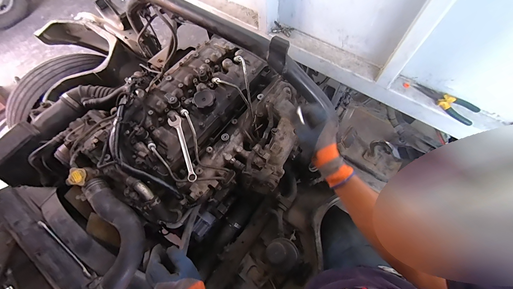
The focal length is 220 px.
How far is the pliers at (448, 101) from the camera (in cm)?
68.7
